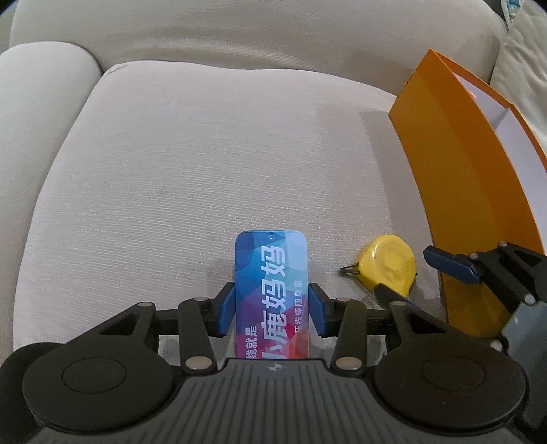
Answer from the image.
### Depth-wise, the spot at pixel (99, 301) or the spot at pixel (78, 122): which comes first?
the spot at pixel (99, 301)

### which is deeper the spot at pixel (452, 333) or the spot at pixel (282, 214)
the spot at pixel (282, 214)

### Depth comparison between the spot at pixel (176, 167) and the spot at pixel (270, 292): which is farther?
the spot at pixel (176, 167)

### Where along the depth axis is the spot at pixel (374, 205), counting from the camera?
220 mm

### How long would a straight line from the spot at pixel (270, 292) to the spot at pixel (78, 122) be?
274 mm

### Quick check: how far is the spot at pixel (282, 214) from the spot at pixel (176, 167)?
95 mm

